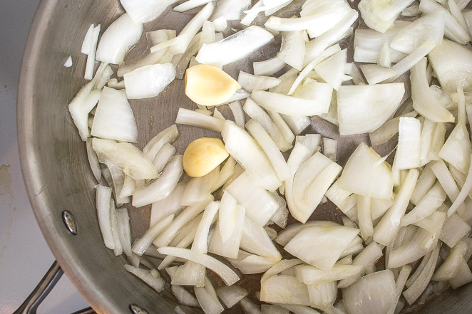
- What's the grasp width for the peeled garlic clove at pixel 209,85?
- 21 mm
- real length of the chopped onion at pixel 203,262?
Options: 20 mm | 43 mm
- 43 mm
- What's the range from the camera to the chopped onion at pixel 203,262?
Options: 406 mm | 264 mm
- 264 mm
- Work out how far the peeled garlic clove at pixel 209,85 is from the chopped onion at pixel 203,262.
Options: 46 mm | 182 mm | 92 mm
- 92 mm
